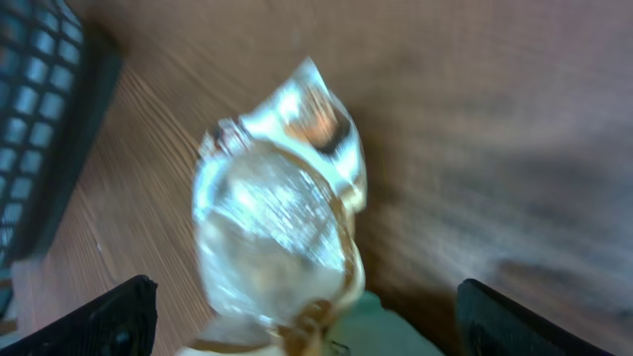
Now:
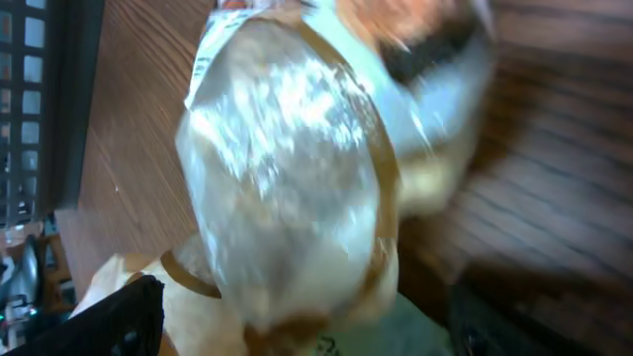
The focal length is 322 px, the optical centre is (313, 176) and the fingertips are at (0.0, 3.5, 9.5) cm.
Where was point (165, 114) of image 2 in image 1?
[163, 190]
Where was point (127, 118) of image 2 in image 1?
[122, 186]
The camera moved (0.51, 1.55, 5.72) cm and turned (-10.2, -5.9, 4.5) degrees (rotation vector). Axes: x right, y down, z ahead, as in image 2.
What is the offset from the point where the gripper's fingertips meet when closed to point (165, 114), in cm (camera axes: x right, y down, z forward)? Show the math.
Same point in image 1: (163, 190)
Lens distortion: small
With the camera's turn undone = (163, 190) rotated by (10.2, 5.9, -4.5) degrees = (200, 143)
Disparity in x = 200 − 165 = 35 px
Pixels from centre = 200 − 313 = -113 px
Depth = (focal length × move right − pixels from centre × move ahead) / disparity = (322 × 0.51 − (-113) × 5.72) / 35 = (164.22 − (-646.36)) / 35 = 810.58 / 35 = 23.2 cm
Right of the camera = (x − centre x) × depth / focal length = (165 − 313) × 23.2 / 322 = -10.7 cm
Down from the camera = (y − centre y) × depth / focal length = (114 − 176) × 23.2 / 322 = -4.5 cm
Offset = (right, down, depth) − fingertips = (-10.7, -4.5, 23.2) − (0.0, 3.5, 9.5) = (-10.7, -8.0, 13.7) cm
Is that point where the fingertips would close? no
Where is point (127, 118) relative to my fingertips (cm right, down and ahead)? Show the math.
Same point in image 1: (122, 186)
Lens distortion: small
With the camera's turn undone = (122, 186) rotated by (10.2, 5.9, -4.5) degrees = (162, 142)
Disparity in x = 162 − 127 = 35 px
Pixels from centre = 162 − 313 = -151 px
Depth = (focal length × move right − pixels from centre × move ahead) / disparity = (322 × 0.51 − (-151) × 5.72) / 35 = (164.22 − (-863.72)) / 35 = 1027.94 / 35 = 29.4 cm
Right of the camera ≈ -17.2 cm
Down from the camera ≈ -5.4 cm
Offset = (right, down, depth) − fingertips = (-17.2, -5.4, 29.4) − (0.0, 3.5, 9.5) = (-17.2, -8.9, 19.9) cm
Is that point where the fingertips would close? no
